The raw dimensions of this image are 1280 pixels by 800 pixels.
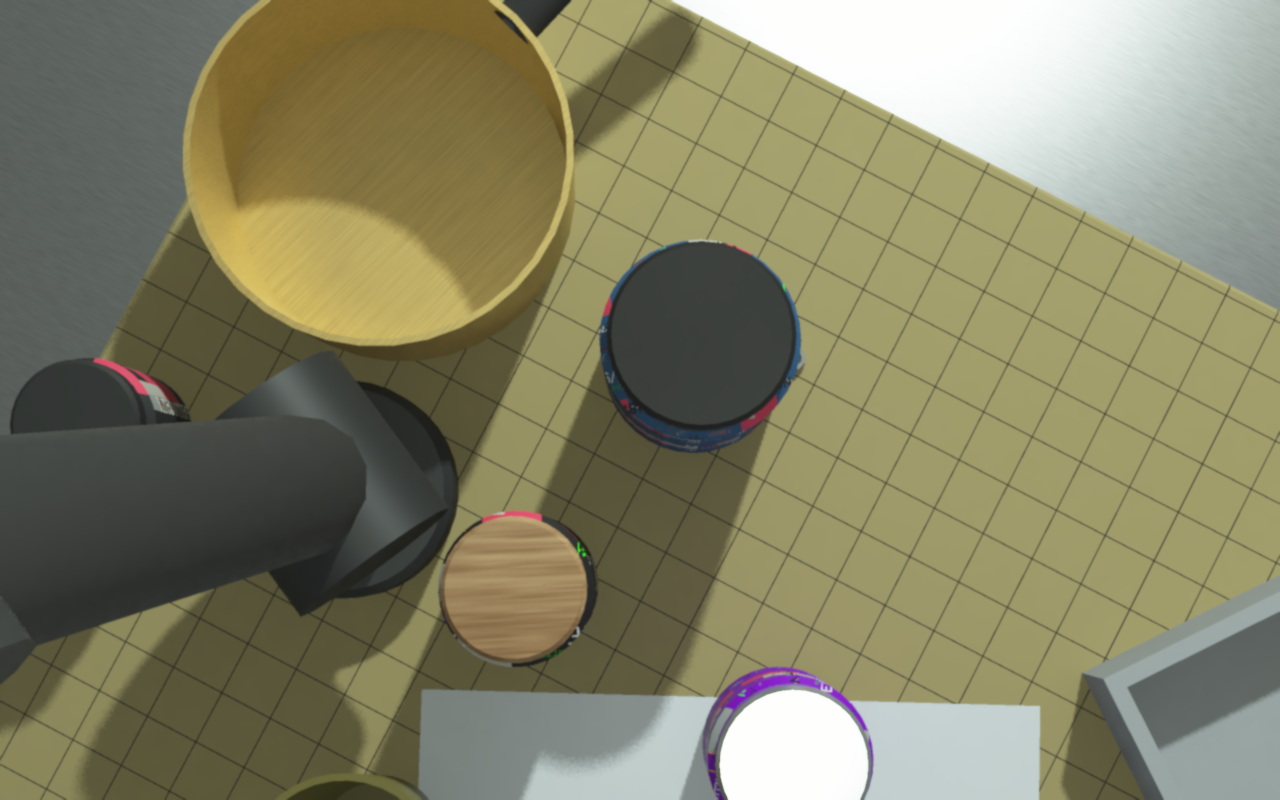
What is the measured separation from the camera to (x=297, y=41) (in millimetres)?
929

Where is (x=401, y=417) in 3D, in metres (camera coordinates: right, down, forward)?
(-0.110, 0.008, 0.913)

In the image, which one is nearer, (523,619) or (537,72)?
(523,619)

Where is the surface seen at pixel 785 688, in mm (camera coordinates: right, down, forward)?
(62, 122, 841)

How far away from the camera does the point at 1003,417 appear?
0.947 m

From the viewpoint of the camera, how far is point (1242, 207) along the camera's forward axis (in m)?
1.815

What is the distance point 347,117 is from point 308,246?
0.065 meters

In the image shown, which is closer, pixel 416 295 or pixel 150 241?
pixel 416 295

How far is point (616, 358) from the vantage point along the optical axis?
0.818m

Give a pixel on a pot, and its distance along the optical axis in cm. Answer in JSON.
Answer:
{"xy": [384, 168], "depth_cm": 95.3}

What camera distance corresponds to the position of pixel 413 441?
912mm

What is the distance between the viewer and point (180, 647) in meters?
0.939

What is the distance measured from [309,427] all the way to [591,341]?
0.207m

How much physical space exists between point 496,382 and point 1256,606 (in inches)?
14.39

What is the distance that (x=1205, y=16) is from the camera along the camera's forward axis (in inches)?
72.01

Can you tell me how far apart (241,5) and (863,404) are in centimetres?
106.7

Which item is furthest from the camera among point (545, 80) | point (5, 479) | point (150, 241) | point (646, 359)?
point (150, 241)

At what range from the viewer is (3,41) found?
5.998 feet
